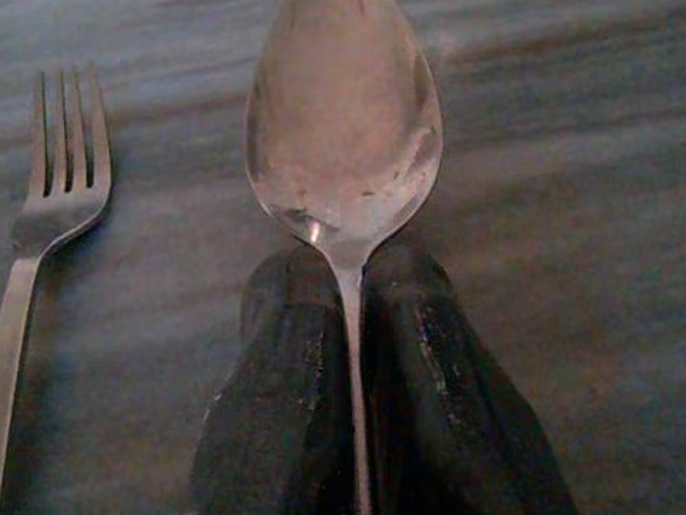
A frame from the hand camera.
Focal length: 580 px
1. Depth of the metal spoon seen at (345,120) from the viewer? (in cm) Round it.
12
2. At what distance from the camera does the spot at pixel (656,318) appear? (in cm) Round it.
10
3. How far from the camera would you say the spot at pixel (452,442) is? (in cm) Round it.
6
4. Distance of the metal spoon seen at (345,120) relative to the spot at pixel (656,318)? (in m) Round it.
0.07
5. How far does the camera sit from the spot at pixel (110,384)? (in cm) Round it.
10
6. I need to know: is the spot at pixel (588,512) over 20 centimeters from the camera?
No.
